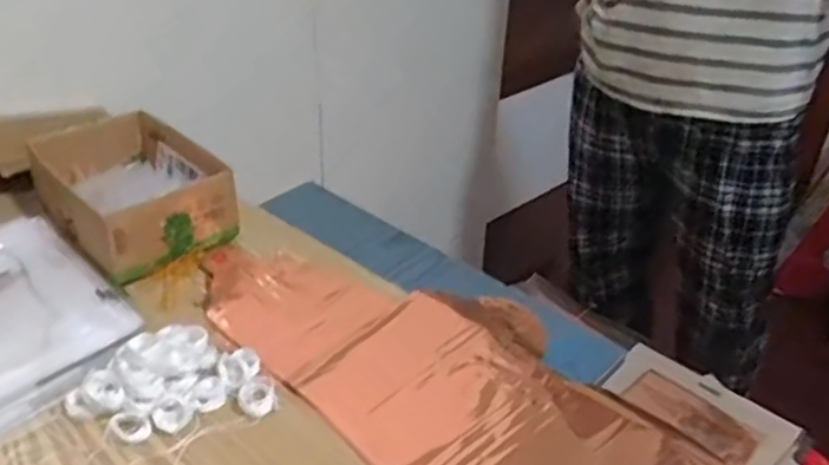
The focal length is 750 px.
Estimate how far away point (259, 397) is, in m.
0.531
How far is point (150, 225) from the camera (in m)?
0.671
